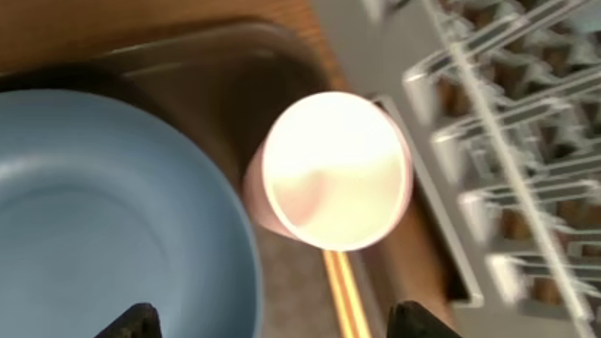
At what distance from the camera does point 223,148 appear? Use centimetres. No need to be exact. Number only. 30
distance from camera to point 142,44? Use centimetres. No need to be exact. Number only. 29
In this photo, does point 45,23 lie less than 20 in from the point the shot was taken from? Yes
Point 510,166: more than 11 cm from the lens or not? Yes
